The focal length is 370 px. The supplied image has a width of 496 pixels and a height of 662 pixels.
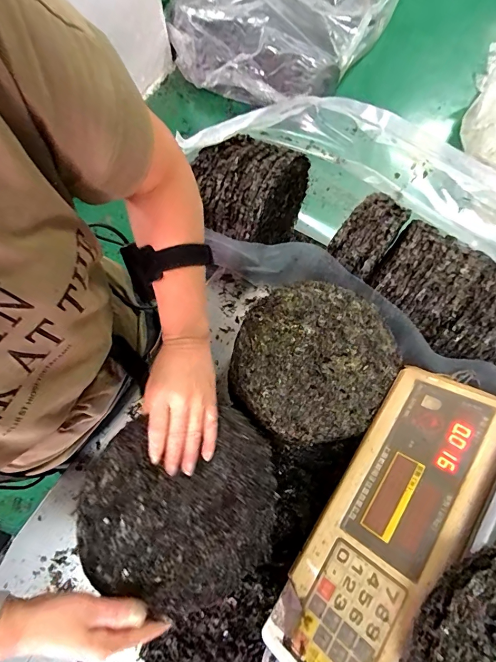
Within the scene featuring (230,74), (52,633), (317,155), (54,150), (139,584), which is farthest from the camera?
(230,74)

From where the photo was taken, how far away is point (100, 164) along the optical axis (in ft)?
0.816

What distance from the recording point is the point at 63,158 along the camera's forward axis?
23.1cm

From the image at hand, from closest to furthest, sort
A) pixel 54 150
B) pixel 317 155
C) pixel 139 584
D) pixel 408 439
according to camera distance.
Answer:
pixel 54 150 → pixel 139 584 → pixel 408 439 → pixel 317 155

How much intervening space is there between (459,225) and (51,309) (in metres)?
0.576

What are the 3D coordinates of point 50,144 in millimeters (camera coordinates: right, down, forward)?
(-117, -111, 219)

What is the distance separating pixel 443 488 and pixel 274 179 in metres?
0.432

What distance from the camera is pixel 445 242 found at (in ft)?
1.718

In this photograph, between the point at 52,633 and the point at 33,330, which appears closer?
the point at 33,330

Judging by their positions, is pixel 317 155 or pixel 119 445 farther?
pixel 317 155

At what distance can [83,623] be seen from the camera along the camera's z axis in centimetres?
31.2

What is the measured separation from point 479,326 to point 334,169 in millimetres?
332

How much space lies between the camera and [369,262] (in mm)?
510

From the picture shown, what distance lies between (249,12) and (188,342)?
4.939 ft

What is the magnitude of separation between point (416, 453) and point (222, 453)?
205mm

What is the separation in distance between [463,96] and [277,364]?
1.718 metres

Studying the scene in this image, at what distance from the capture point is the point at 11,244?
21.1 cm

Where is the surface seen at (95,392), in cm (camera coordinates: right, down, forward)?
(-17.7, 7.1, 42.6)

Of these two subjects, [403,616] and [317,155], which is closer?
[403,616]

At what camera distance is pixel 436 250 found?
511mm

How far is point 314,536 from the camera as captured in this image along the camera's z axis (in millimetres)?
389

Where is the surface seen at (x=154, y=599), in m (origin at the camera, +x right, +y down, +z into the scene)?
(-0.091, 0.260, 0.358)

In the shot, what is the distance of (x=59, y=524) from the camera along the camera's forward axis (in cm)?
55.8
